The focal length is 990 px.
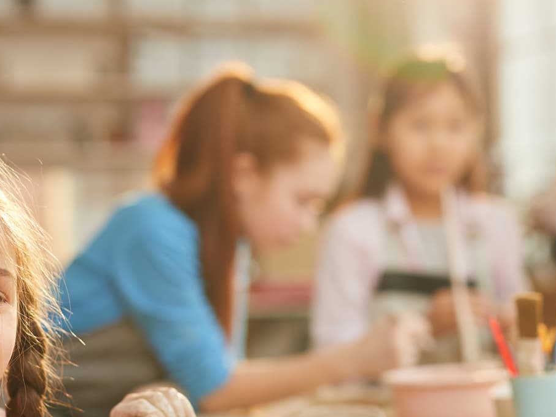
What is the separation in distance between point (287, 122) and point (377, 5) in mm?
3322

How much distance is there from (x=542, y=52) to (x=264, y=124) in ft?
8.72

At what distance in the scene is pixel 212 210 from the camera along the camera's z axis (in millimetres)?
1689

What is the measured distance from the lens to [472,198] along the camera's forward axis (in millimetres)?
2194

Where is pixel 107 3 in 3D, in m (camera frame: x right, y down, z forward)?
(-0.85, -1.02, 4.94)

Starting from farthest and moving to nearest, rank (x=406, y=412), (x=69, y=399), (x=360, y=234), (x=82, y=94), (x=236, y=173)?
(x=82, y=94) > (x=360, y=234) > (x=236, y=173) > (x=69, y=399) > (x=406, y=412)

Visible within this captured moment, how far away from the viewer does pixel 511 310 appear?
1.82 m

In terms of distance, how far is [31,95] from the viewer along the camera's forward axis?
491 centimetres

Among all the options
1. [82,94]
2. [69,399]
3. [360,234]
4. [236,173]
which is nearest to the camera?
[69,399]

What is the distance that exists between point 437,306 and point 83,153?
3.35m

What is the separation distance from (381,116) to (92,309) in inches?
33.0

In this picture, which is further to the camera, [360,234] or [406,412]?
[360,234]

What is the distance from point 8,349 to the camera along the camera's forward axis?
31.6 inches

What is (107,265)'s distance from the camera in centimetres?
163

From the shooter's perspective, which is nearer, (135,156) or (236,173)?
(236,173)

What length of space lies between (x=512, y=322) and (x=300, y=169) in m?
0.46

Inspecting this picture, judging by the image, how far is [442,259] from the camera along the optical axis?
2108 mm

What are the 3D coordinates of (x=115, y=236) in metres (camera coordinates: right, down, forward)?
(-0.27, 0.05, 1.65)

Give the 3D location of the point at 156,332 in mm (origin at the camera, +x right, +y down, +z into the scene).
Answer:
(-193, 197, 1555)

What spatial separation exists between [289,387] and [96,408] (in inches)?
11.8

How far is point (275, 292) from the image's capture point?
3.51 meters

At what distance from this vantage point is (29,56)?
5.01m

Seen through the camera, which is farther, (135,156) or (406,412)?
(135,156)
